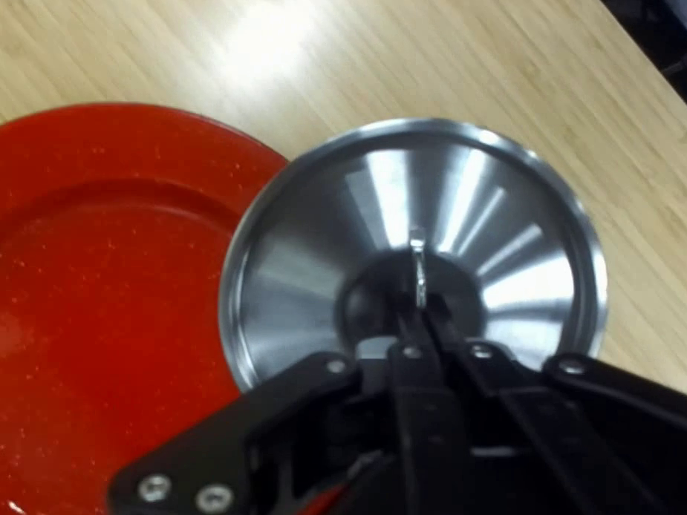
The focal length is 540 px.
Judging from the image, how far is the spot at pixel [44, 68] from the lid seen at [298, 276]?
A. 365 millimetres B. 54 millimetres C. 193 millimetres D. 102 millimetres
C
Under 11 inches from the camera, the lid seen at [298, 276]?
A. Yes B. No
A
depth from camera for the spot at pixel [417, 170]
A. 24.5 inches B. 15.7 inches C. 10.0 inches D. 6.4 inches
D
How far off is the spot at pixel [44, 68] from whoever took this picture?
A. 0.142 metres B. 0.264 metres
B
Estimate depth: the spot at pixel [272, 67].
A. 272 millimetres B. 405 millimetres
A
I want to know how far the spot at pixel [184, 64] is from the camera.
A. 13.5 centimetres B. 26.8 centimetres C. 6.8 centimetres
B
